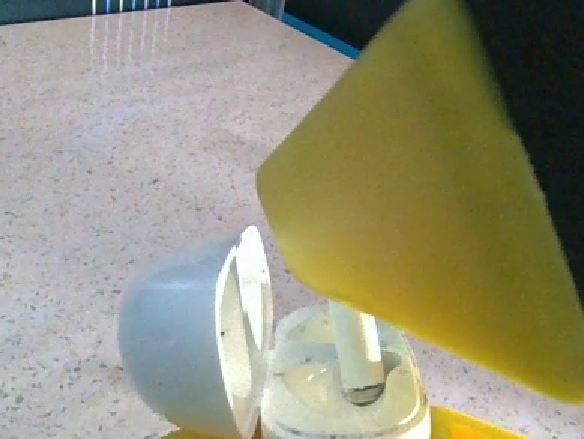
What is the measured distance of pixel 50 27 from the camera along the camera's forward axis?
0.62 m

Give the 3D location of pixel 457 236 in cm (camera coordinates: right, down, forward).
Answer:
(1.3, 0.1, 4.4)

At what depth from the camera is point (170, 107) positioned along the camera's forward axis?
0.55 metres

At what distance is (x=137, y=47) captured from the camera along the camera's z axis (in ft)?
2.08

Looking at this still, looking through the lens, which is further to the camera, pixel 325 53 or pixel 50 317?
pixel 325 53

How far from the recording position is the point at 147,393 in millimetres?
68

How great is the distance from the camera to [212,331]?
0.208 ft

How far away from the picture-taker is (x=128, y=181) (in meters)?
0.45

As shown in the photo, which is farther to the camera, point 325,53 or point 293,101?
point 325,53

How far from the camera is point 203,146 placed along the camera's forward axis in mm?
505

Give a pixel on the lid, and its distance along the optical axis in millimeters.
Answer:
(200, 331), 64 millimeters

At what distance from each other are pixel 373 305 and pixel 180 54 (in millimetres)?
630

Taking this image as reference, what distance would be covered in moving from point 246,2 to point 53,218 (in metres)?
0.57

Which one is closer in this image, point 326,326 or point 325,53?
point 326,326

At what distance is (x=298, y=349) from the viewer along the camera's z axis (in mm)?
80

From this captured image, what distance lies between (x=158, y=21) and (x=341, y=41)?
0.26 meters

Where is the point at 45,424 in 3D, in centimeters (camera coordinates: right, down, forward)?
(-11.4, 9.5, 28.0)

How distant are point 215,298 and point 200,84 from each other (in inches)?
22.01
